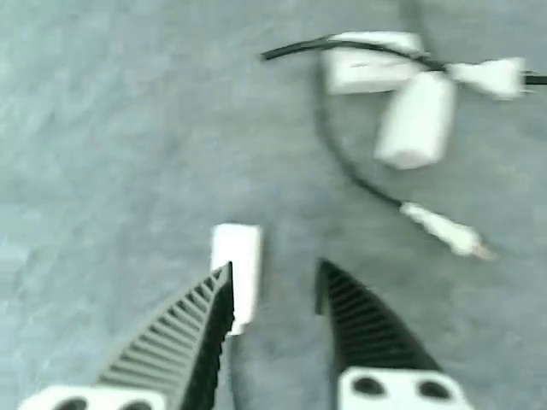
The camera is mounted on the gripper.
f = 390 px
For this image, determine the depth of pixel 344,259. Reply in plain English.
=> Roughly 208 mm.
Work out whether pixel 395,393 or pixel 97,328 is the more distant one. Reply in plain English.
=> I think pixel 97,328.
What's the distance from my viewpoint to pixel 168,153? Reply in plain English.
=> I'd estimate 199 mm.
what depth is pixel 31,21 at
Reply in plain English.
=> The camera is 202 mm from pixel 31,21.
Camera distance of pixel 138,264? Reply in plain English.
=> Estimated at 205 mm.
